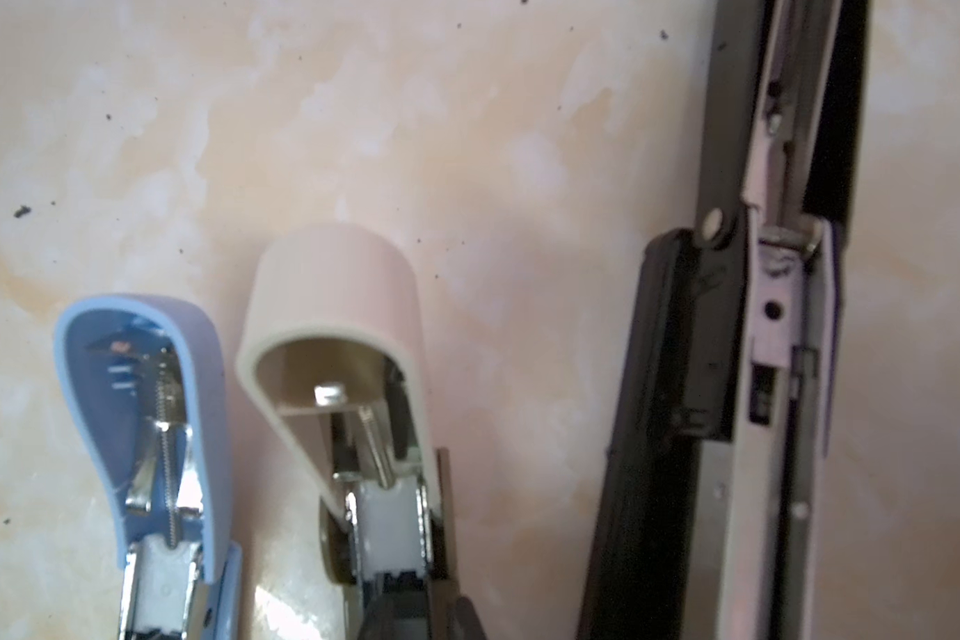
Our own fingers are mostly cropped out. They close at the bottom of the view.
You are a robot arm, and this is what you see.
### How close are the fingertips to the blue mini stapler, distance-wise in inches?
3 in

